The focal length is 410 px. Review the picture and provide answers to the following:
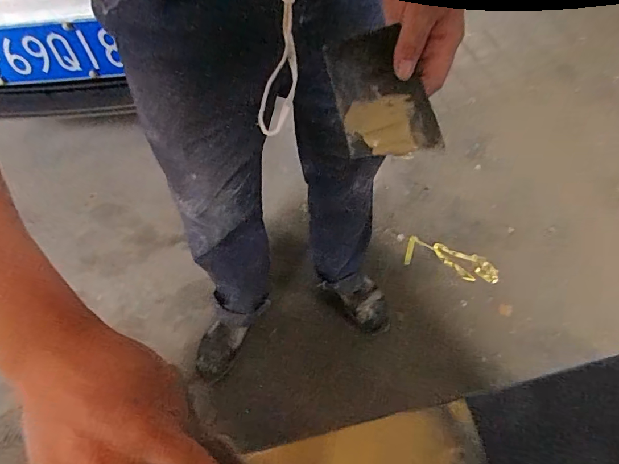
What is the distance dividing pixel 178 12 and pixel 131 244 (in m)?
0.841

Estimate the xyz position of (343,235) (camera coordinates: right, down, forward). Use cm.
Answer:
(7.5, 0.7, 90.2)

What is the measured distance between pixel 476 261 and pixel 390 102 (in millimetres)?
867

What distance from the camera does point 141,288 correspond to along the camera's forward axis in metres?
1.105

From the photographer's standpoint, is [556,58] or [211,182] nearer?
[211,182]

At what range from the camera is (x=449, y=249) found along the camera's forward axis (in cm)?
113.6

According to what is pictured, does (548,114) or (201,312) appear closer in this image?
(201,312)

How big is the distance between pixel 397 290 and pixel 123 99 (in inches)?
34.75

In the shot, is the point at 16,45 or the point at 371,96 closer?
the point at 371,96

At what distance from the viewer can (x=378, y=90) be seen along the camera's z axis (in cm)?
35.7

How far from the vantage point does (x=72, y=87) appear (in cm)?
100.5

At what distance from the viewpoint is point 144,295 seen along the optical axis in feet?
3.576

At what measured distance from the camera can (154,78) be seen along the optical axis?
1.847ft

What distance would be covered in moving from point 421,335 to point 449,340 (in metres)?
0.067

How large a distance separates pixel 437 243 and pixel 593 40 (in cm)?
134.9

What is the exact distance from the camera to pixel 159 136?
24.58 inches

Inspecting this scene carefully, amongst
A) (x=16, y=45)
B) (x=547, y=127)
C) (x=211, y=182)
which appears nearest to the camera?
(x=211, y=182)

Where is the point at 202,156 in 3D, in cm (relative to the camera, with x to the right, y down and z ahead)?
(-16.8, -11.9, 64.6)

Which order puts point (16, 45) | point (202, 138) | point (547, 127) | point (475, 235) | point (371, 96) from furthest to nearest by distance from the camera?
1. point (547, 127)
2. point (475, 235)
3. point (16, 45)
4. point (202, 138)
5. point (371, 96)

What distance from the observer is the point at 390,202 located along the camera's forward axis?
4.017 ft

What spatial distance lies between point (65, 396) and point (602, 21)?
2.283m

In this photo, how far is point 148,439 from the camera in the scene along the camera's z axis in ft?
0.758

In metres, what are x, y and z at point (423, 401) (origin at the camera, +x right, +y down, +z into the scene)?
(0.264, 0.394, 0.960)
